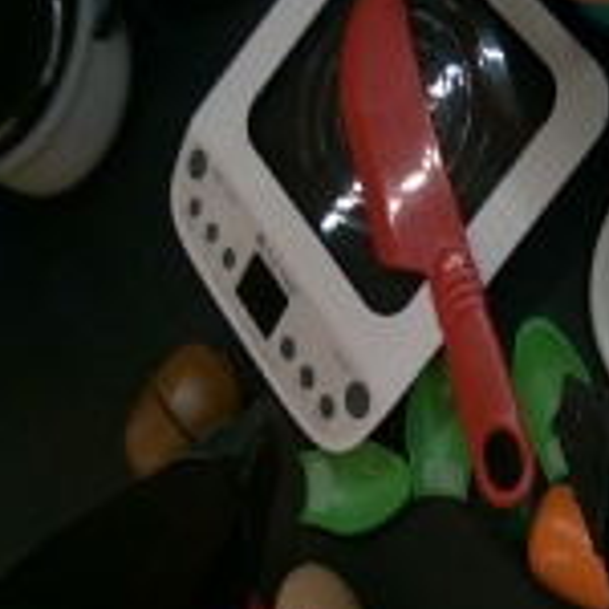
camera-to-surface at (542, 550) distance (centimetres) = 24.7
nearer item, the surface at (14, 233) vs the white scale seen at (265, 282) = white scale seen at (265, 282)
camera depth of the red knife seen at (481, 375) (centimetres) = 25.5
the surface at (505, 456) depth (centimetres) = 25.1
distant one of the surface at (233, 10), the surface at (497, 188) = surface at (233, 10)
